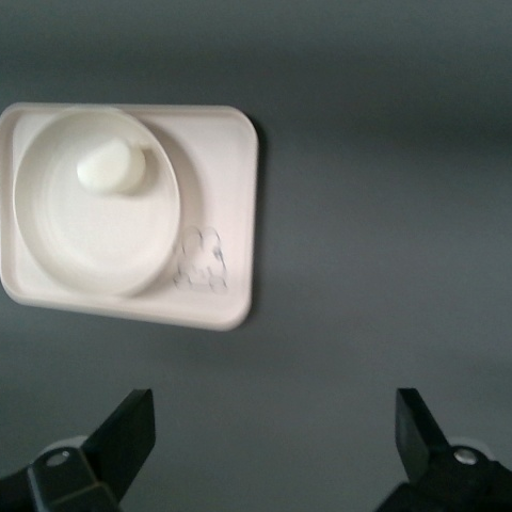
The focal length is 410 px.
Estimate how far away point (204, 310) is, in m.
0.44
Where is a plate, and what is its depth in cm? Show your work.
Position in the image: (100, 244)
Edges: (96, 109), (96, 293)
Size in pixels = 293 - 109 = 184 px
Real size: about 19.5 cm
Distance from the camera = focal length * real size / size in pixels = 410 * 19.5 / 184 = 43.5 cm
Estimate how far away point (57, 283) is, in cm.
45.6
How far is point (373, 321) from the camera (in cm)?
40.5
